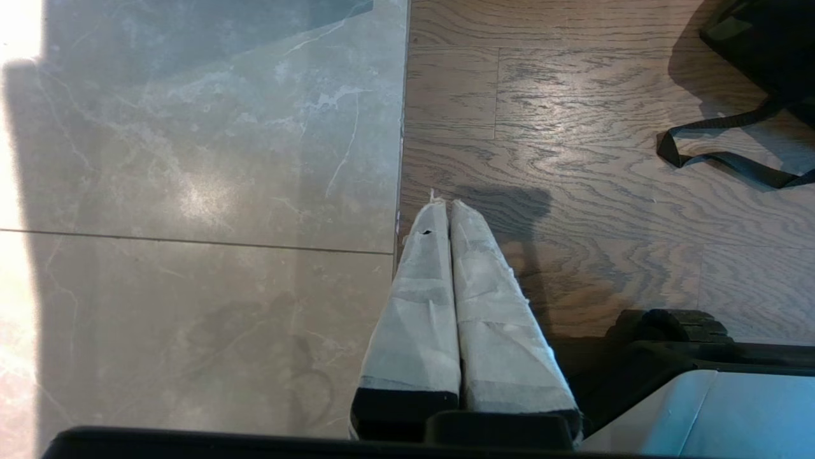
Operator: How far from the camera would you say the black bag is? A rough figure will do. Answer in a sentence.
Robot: The depth of the black bag is 50 cm.
